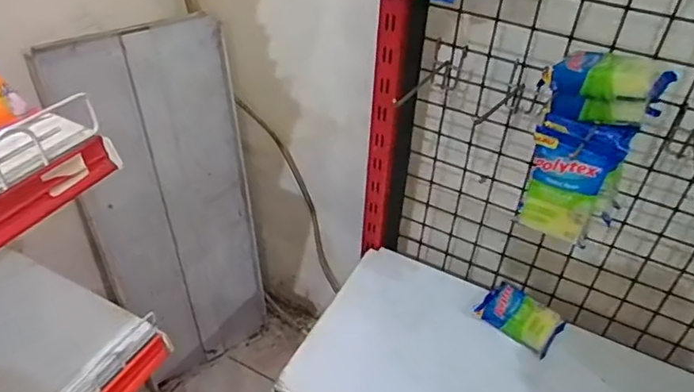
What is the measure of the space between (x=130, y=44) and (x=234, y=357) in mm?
808

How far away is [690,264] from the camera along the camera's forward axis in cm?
83.7

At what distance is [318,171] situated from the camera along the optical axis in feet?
3.838

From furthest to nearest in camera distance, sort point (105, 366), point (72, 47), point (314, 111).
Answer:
point (314, 111)
point (72, 47)
point (105, 366)

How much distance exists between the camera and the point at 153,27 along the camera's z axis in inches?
36.55

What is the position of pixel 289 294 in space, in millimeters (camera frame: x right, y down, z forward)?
(-160, 275, 1512)

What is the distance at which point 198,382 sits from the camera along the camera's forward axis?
1.332m

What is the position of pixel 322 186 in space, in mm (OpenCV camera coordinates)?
(-54, -20, 1187)

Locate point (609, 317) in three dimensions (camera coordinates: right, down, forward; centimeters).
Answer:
(43.2, 20.0, 88.4)

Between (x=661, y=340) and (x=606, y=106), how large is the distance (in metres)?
0.455

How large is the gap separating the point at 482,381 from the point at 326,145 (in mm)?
543

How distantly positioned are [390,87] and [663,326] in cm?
56.6

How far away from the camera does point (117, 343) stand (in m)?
0.644

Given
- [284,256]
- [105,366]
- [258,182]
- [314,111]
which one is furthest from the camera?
[284,256]

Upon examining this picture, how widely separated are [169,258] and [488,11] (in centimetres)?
80.7

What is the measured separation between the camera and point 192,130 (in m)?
1.051

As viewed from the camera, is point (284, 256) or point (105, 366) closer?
point (105, 366)

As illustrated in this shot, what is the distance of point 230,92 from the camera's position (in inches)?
41.28

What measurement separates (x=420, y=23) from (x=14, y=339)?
68.9cm

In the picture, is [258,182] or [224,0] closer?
[224,0]

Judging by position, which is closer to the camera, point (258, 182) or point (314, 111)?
point (314, 111)

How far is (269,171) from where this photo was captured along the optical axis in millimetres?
1231

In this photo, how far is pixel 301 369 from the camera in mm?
833
